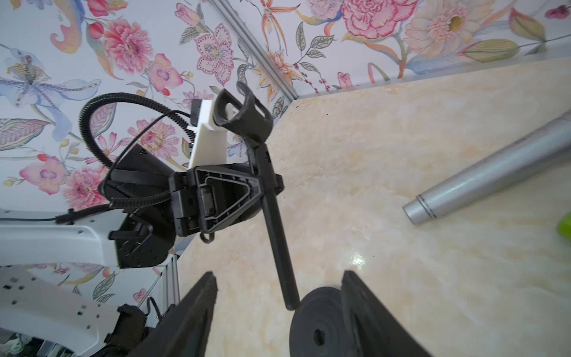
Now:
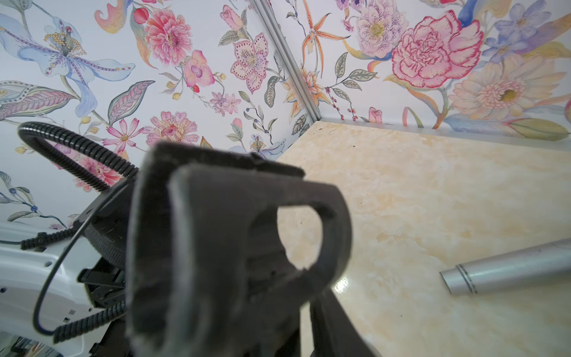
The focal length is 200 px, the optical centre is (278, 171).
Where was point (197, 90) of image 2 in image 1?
[167, 93]
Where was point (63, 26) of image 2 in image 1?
[23, 56]
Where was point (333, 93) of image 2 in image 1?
[302, 68]
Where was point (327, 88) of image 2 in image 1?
[295, 64]
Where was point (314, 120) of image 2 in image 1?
[291, 100]
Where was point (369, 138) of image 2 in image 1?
[340, 103]
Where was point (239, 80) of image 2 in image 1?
[208, 75]
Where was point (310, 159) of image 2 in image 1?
[289, 137]
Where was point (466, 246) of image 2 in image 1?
[429, 178]
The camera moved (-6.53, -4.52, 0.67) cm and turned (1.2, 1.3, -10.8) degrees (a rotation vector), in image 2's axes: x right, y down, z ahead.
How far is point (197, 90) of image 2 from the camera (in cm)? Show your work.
In image 1: (167, 93)
Lens distortion: small, but non-square pixels can throw off triangulation
Estimated depth ≈ 63.2 cm
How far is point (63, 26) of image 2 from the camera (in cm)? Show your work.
In image 1: (23, 56)
Lens distortion: small, but non-square pixels can throw off triangulation
Estimated depth ≈ 48.1 cm
